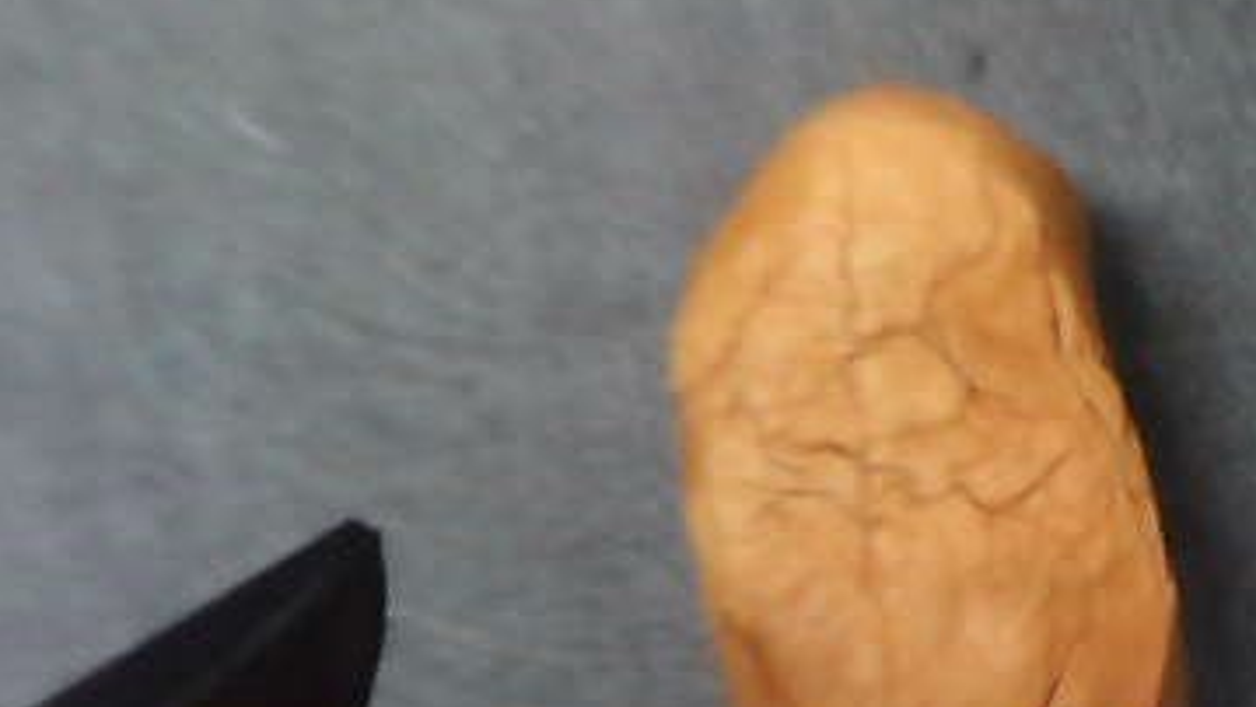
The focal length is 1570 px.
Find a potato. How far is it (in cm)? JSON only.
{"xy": [921, 519], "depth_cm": 15.4}
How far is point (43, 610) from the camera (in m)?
0.200
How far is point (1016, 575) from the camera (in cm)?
15.2
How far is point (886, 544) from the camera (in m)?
0.154
